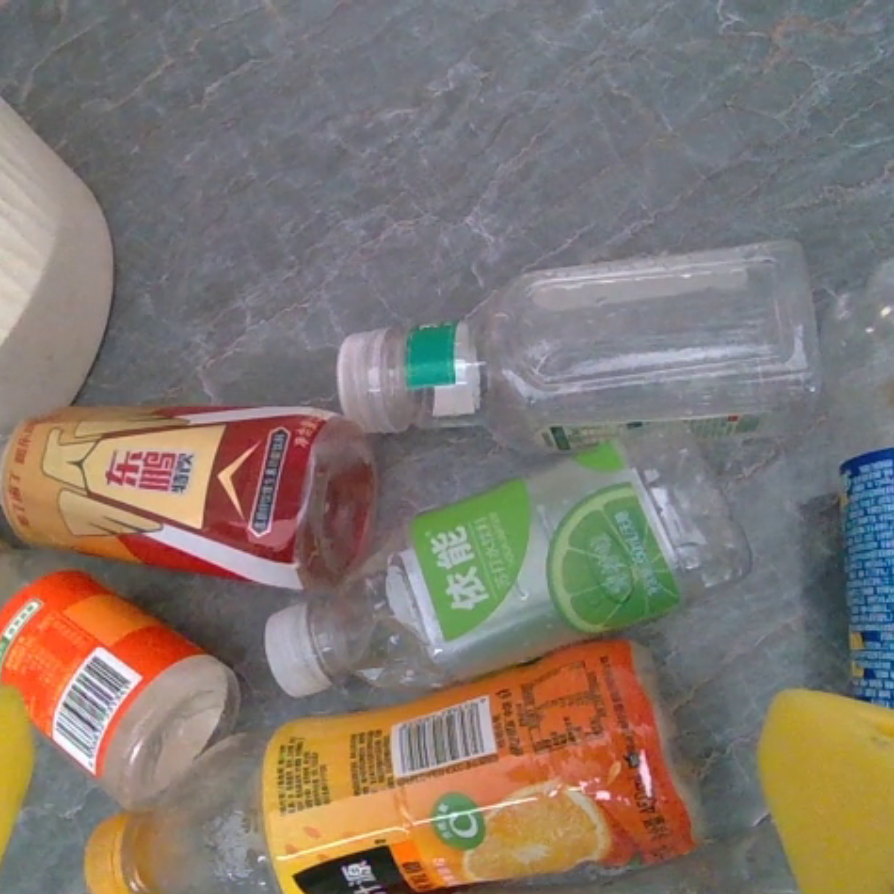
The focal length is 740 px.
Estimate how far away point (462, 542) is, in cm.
23.6
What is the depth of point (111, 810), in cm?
30.7
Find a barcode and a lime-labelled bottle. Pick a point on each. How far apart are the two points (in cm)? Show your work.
Barcode: pixel (454, 734), depth ≈ 22.1 cm
Lime-labelled bottle: pixel (588, 546), depth ≈ 22.3 cm
Gap in the image plane ≈ 7.0 cm
Depth gap = 22.3 - 22.1 = 0.2 cm
Total distance = √(gap in the image plane² + depth gap²) = √(7.0² + 0.2²) = 7.0 cm
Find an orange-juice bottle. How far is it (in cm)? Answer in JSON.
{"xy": [533, 770], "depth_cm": 20.8}
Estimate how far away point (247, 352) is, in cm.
35.0
